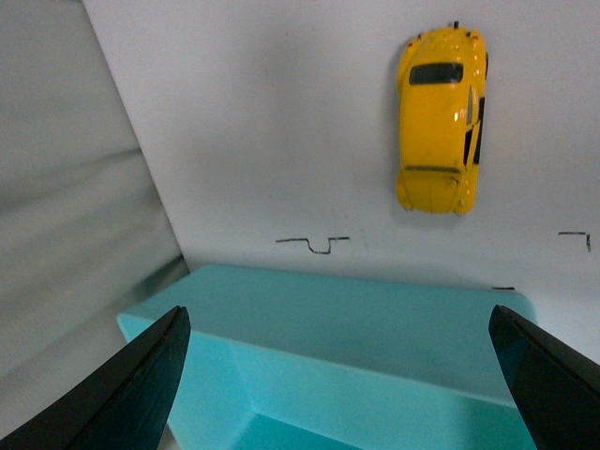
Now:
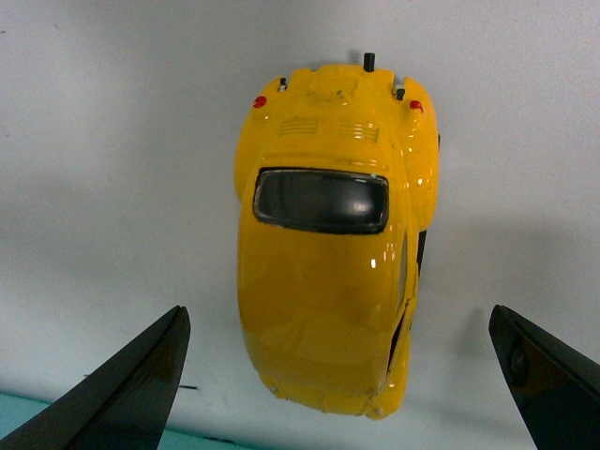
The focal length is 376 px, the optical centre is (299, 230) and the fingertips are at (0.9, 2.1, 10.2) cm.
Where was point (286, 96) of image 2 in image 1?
[421, 41]
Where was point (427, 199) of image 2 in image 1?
[481, 79]
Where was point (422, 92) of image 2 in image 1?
[478, 33]
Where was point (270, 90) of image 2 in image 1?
[414, 40]
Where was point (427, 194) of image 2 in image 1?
[481, 77]
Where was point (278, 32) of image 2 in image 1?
[415, 17]
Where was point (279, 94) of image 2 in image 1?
[418, 41]
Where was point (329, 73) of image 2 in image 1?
[439, 29]
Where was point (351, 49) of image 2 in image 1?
[448, 21]
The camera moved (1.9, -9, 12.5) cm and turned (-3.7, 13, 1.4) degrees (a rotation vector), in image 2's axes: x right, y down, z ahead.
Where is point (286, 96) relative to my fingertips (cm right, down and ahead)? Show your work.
Same point in image 1: (421, 41)
Lens distortion: small
With the camera's turn undone = (421, 41) rotated by (3.7, -13, -1.4) degrees = (329, 17)
Shift in y = 17 − 96 = -79 px
Pixels from centre = 17 − 230 = -213 px
Depth = (focal length × move down − pixels from centre × move ahead) / shift = (376 × (-9) − (-213) × 12.5) / (-79) = (-3384 − (-2662.5)) / (-79) = -721.5 / (-79) = 9.1 cm
Right of the camera = (x − centre x) × depth / focal length = (286 − 299) × 9.1 / 376 = -0.3 cm
Down from the camera = (y − centre y) × depth / focal length = (96 − 230) × 9.1 / 376 = -3.2 cm
From the fingertips = (right, down, depth) − fingertips = (-0.3, -3.2, 9.1) − (0.9, 2.1, 10.2) = (-1.2, -5.3, -1.1) cm
Would closing now pinch that exact spot? no
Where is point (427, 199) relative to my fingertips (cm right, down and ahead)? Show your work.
Same point in image 1: (481, 79)
Lens distortion: small
With the camera's turn undone = (481, 79) rotated by (3.7, -13, -1.4) degrees = (384, 60)
Shift in y = 60 − 199 = -139 px
Pixels from centre = 60 − 230 = -170 px
Depth = (focal length × move down − pixels from centre × move ahead) / shift = (376 × (-9) − (-170) × 12.5) / (-139) = (-3384 − (-2125)) / (-139) = -1259 / (-139) = 9.1 cm
Right of the camera = (x − centre x) × depth / focal length = (427 − 299) × 9.1 / 376 = 3.1 cm
Down from the camera = (y − centre y) × depth / focal length = (199 − 230) × 9.1 / 376 = -0.8 cm
From the fingertips = (right, down, depth) − fingertips = (3.1, -0.8, 9.1) − (0.9, 2.1, 10.2) = (2.2, -2.9, -1.1) cm
Would closing now pinch that exact spot? no
